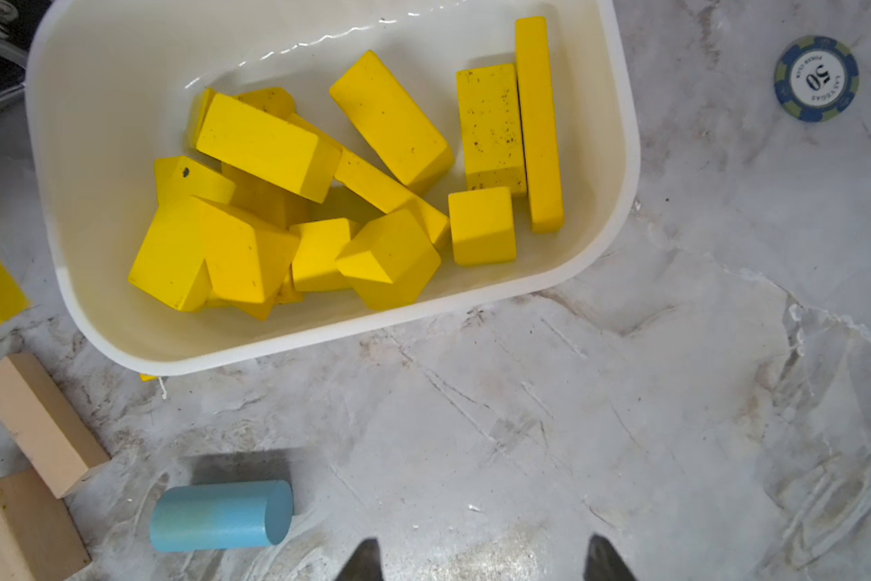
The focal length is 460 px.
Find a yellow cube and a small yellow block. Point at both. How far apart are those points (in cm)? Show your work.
Yellow cube: at (387, 262), depth ≈ 19.7 cm
Small yellow block: at (369, 94), depth ≈ 21.8 cm
Offset across the image ≈ 7.7 cm
Depth offset = 21.8 − 19.7 = 2.1 cm
Total distance = √(offset across the image² + depth offset²) = √(7.7² + 2.1²) = 8.0 cm
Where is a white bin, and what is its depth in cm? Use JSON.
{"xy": [259, 3], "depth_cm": 21.9}
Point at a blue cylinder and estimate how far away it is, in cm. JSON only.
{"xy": [214, 516], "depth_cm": 22.8}
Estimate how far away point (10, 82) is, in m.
0.255
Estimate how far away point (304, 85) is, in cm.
24.8
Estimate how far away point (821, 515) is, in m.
0.235
